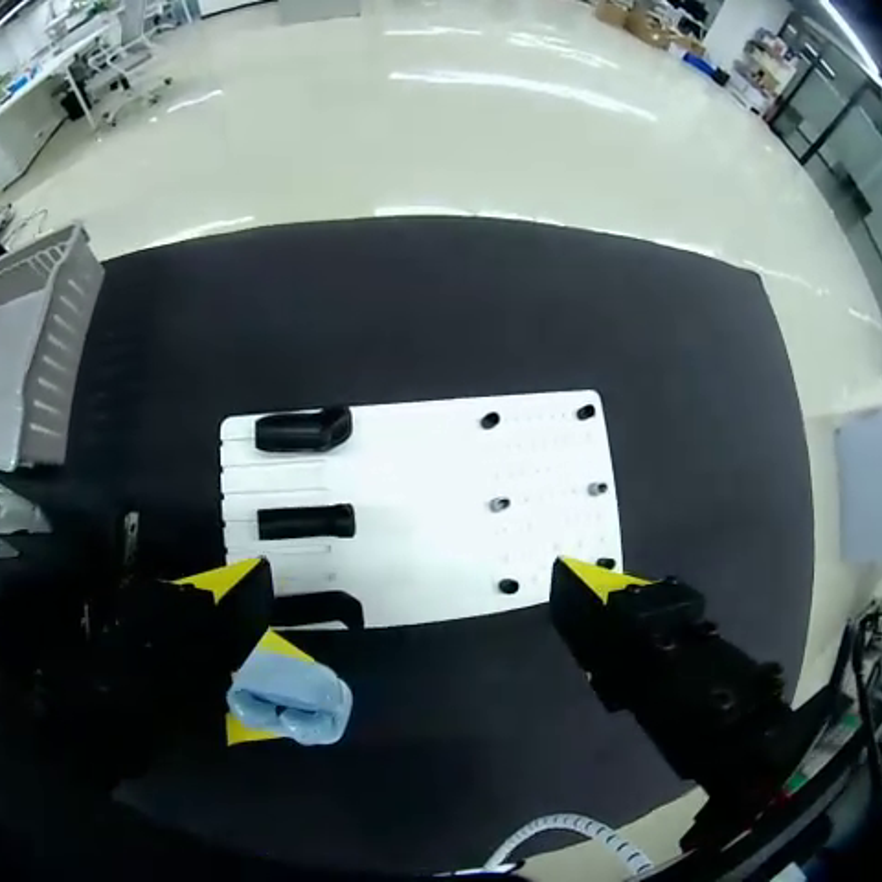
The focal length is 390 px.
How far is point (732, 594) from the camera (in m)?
0.273
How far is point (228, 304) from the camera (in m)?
0.292
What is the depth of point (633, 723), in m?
0.238
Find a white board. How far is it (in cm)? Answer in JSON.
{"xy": [419, 469], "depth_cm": 26.9}
